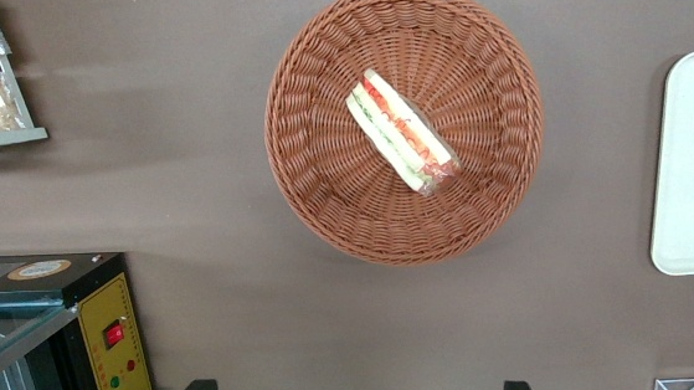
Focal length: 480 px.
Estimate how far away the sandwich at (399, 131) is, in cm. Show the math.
Actual span: about 5.2 cm
Endpoints: (378, 150), (418, 115)
Span in the image = sqrt((418 - 378)^2 + (150 - 115)^2) = 53 px
Depth = focal length * actual span / span in the image = 480 * 5.2 / 53 = 47.1 cm
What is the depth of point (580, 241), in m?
0.598
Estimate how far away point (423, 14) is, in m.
0.487
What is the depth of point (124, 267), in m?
0.607
